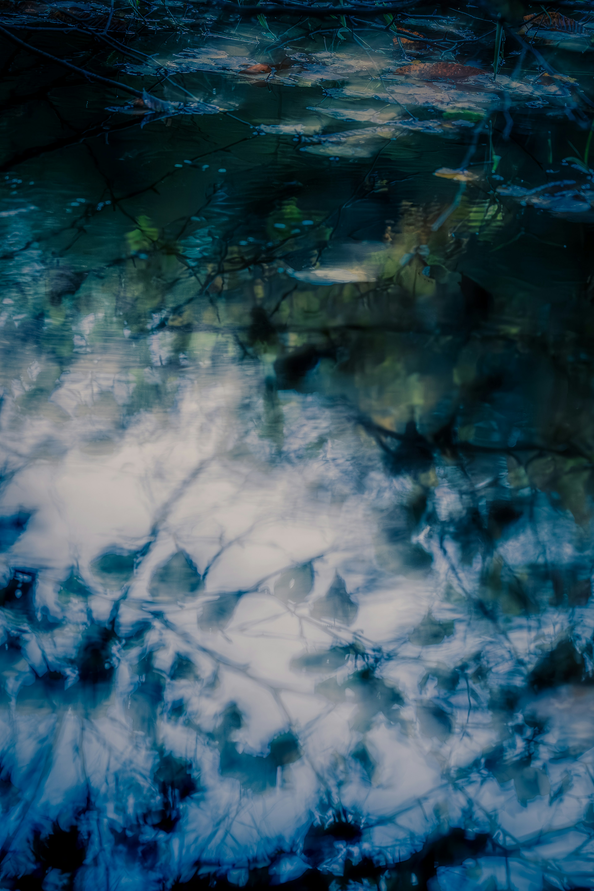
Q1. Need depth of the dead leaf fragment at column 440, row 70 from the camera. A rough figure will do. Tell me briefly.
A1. Roughly 569 mm from the viewpoint.

